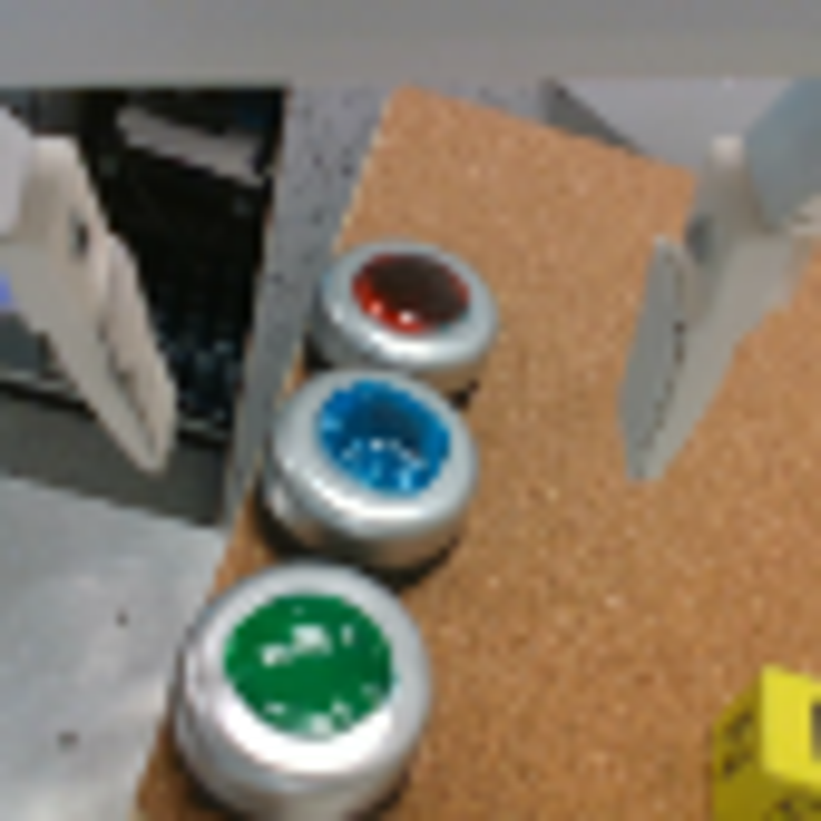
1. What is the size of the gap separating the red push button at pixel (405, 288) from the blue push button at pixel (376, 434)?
roughly 3 cm
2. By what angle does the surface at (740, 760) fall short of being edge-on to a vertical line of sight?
roughly 0 degrees
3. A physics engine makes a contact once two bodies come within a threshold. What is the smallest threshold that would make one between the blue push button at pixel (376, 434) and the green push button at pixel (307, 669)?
roughly 4 cm
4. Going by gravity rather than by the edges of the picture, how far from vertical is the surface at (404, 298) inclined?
roughly 84 degrees
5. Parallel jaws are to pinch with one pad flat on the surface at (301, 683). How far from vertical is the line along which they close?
roughly 5 degrees
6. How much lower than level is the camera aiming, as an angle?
roughly 46 degrees
